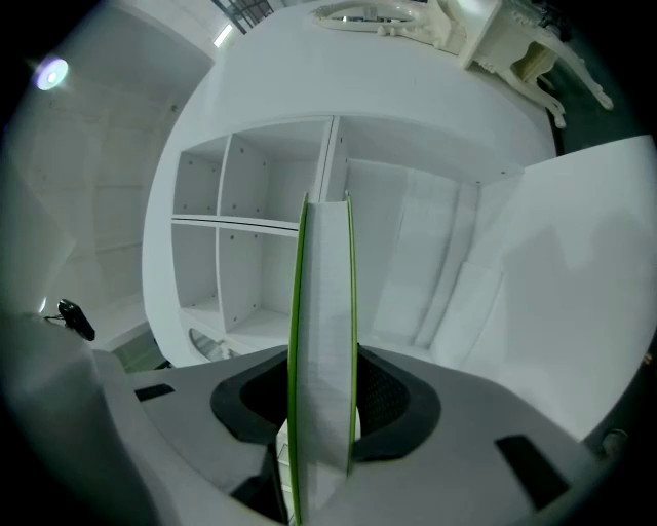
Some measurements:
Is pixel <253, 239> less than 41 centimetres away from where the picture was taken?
No.
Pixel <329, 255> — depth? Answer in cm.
Looks like 10.6 centimetres.
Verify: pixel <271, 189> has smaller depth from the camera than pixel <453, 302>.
No.
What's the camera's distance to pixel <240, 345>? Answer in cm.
Looks like 46.5 centimetres.
